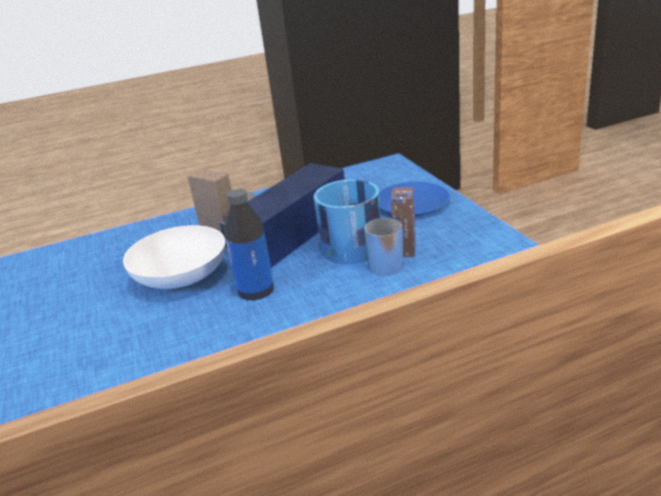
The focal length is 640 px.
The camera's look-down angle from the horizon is 29 degrees.
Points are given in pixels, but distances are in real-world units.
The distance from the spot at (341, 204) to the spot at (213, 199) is 24 centimeters.
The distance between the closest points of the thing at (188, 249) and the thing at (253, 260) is 4 centimeters.
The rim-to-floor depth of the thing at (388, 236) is 8 centimeters.
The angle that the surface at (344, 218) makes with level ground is 90 degrees.
